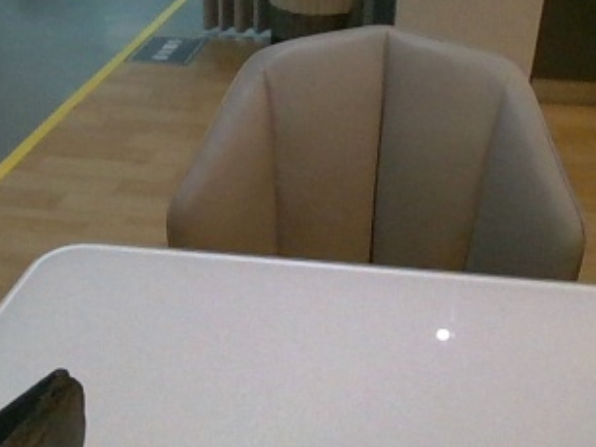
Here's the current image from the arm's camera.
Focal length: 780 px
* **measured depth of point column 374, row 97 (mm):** 899
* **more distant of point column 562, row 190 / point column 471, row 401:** point column 562, row 190
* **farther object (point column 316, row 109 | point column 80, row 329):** point column 316, row 109
